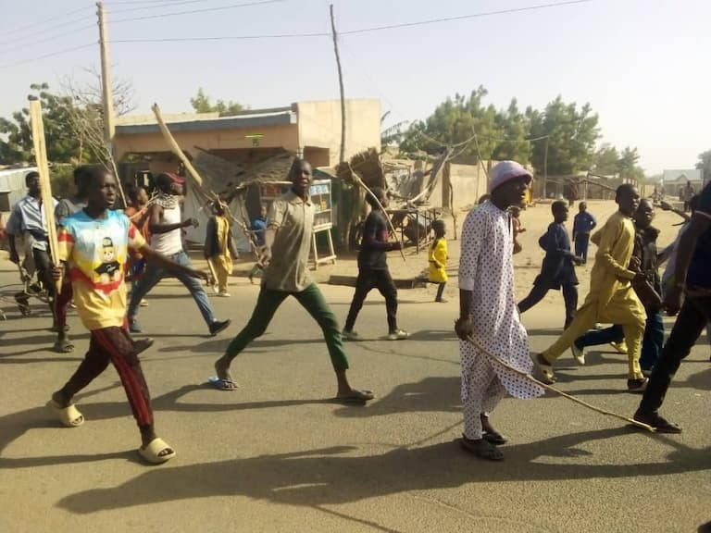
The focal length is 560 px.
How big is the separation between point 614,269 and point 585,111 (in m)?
53.2

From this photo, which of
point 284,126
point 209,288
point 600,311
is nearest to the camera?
point 600,311

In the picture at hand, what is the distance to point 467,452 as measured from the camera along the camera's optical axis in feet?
11.0

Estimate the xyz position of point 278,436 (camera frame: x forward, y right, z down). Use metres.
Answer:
(3.62, -0.50, 1.09)

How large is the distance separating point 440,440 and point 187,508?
156 centimetres

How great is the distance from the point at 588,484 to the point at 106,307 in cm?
287

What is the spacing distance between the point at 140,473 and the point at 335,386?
69.7 inches

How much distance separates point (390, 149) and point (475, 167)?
7.23 meters

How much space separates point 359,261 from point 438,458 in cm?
290

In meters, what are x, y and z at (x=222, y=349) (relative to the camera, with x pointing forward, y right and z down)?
(5.74, -1.35, 0.84)

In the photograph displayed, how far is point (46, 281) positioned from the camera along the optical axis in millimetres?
6547

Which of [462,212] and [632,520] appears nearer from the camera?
[632,520]

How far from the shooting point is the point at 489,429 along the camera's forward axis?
3496mm

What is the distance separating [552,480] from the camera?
9.90 ft

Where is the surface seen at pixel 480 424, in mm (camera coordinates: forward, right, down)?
(3318, 734, 930)

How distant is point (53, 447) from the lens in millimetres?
3502

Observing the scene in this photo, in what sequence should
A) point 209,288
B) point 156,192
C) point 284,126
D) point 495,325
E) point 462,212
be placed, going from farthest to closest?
point 462,212 → point 284,126 → point 209,288 → point 156,192 → point 495,325

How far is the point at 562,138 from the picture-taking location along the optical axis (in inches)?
1996

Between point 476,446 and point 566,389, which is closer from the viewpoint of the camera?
point 476,446

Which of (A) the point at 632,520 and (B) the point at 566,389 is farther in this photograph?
(B) the point at 566,389

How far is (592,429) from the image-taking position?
3.65m

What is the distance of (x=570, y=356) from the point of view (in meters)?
5.39

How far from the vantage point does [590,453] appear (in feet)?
10.9
